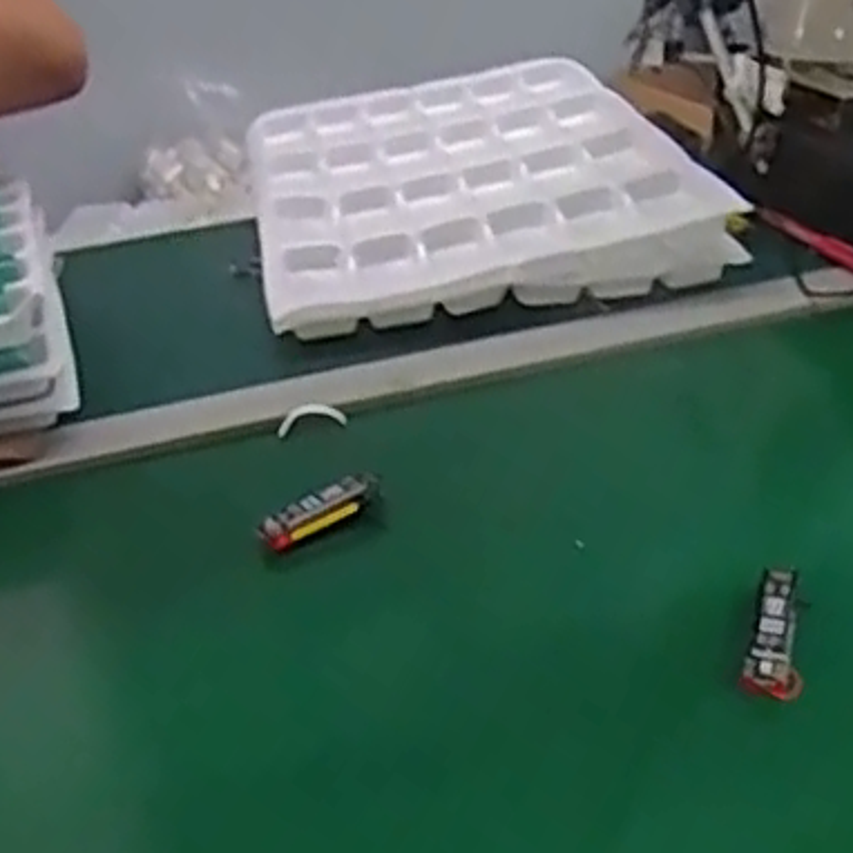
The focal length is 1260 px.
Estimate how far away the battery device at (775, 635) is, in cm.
53.3
